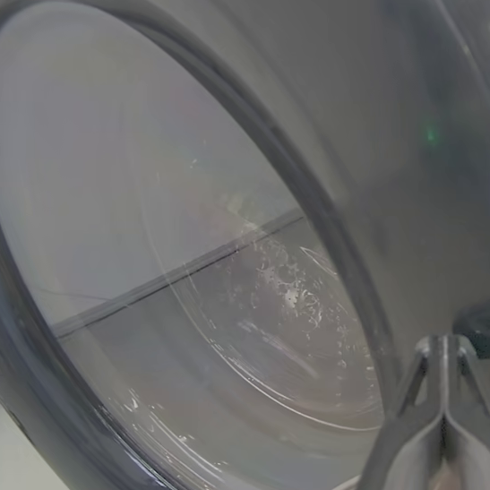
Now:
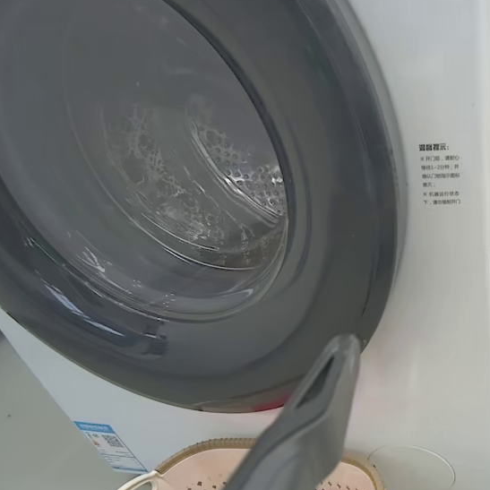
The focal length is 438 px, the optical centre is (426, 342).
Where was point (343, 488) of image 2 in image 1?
out of view
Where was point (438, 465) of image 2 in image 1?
out of view
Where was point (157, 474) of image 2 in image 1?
out of view
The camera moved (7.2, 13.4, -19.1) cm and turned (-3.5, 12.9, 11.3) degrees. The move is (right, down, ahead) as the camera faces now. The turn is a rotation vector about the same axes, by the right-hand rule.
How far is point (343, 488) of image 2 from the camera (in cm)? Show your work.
Match in image 1: out of view, so can't triangulate
Estimated depth: about 54.0 cm
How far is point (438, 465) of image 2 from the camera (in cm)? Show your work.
Match in image 1: out of view, so can't triangulate
Estimated depth: about 54.0 cm
